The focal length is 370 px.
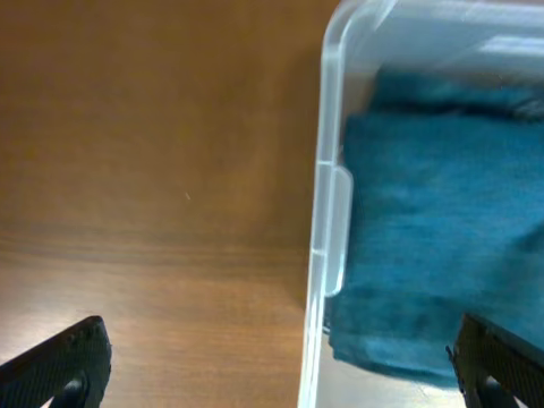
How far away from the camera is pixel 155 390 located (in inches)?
15.26

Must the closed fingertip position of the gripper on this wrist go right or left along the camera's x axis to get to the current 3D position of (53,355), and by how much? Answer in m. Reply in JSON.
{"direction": "left", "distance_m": 0.046}

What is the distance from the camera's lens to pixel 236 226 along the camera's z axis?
0.360m

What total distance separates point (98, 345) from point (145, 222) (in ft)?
0.922

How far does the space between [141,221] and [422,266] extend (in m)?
0.257

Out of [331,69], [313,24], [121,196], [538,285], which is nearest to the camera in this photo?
[331,69]

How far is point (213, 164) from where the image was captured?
351 mm

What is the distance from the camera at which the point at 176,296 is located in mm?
371

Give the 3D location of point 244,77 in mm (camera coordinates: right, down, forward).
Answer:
(-25, -116, 339)

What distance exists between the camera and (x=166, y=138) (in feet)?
1.141

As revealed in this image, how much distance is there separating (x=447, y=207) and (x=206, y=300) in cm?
24.1

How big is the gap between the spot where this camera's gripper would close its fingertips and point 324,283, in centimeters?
16.5

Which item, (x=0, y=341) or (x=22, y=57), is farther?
(x=0, y=341)

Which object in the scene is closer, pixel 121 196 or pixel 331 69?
pixel 331 69

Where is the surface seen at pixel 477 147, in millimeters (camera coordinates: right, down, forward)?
(153, -42, 267)

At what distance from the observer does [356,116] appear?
28.6cm

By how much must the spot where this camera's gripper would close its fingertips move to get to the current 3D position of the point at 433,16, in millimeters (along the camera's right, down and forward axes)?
(92, -144, 116)

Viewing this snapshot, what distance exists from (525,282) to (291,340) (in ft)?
0.718

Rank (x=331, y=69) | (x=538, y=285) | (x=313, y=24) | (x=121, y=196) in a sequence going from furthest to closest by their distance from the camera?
(x=121, y=196) → (x=313, y=24) → (x=538, y=285) → (x=331, y=69)

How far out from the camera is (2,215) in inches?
14.16

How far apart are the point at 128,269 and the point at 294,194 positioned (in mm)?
179

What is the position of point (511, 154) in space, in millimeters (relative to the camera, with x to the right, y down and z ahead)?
(179, -37, 266)

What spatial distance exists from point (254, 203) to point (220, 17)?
171mm

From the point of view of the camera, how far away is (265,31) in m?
0.333

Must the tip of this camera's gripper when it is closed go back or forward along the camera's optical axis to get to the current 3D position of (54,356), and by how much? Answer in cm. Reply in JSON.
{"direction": "back", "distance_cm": 2.0}

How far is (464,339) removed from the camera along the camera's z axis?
0.298ft

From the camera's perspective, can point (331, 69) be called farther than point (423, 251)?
No
